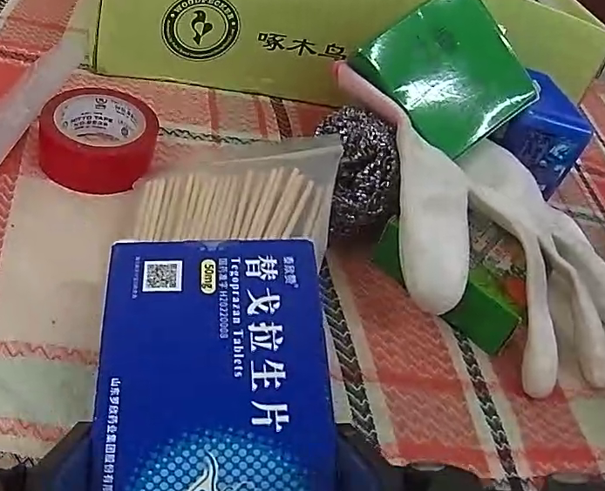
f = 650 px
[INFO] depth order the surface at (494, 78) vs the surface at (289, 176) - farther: The surface at (494, 78)
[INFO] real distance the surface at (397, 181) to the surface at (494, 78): 7.5 cm
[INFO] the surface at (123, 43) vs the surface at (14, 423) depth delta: 12.9 cm
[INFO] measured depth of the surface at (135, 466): 12.2 cm
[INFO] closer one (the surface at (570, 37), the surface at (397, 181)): The surface at (397, 181)
